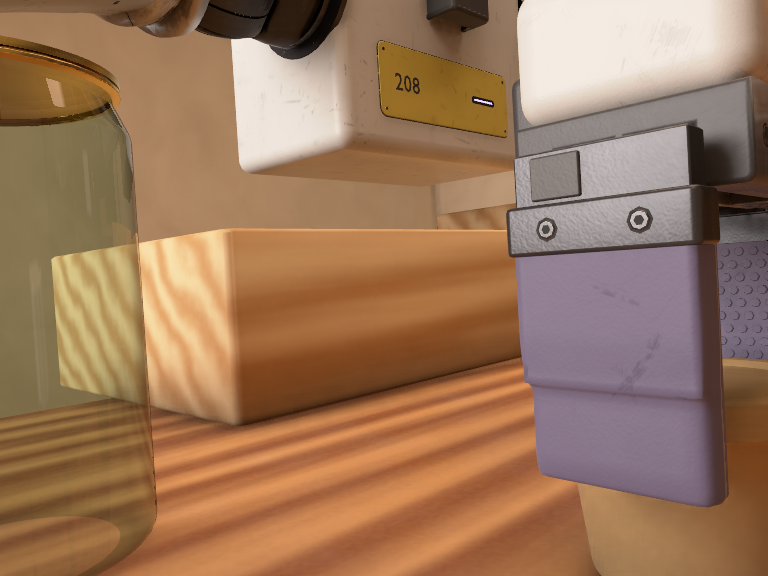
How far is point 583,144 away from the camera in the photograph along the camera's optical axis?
13.3 centimetres

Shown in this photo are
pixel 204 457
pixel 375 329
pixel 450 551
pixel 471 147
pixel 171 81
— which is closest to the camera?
pixel 450 551

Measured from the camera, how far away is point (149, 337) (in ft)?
1.518

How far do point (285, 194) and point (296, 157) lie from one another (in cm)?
286.8

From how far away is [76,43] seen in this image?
269.3 cm

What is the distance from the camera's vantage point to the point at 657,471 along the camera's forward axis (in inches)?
5.01

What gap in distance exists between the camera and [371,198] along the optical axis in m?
3.891

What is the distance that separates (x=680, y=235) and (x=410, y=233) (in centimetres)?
38.6

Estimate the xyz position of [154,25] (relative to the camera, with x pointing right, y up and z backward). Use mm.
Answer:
(-168, 192, -473)

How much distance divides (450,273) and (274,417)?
0.658ft

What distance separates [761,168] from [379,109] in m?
0.502

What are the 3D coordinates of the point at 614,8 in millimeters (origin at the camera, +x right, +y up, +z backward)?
(49, 60, -139)

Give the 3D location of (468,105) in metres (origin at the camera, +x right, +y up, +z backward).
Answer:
(0.091, 0.196, -0.695)

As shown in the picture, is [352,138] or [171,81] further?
[171,81]

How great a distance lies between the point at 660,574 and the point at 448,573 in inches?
2.30

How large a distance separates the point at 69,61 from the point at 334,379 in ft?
0.935

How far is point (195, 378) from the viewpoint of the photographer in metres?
0.420

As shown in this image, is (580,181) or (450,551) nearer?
(580,181)

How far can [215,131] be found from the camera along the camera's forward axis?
314.8 cm

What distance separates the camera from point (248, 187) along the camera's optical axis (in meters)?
3.274

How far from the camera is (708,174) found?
0.128 metres

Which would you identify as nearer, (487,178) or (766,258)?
(766,258)

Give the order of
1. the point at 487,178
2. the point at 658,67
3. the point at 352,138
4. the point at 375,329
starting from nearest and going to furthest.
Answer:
the point at 658,67
the point at 375,329
the point at 352,138
the point at 487,178
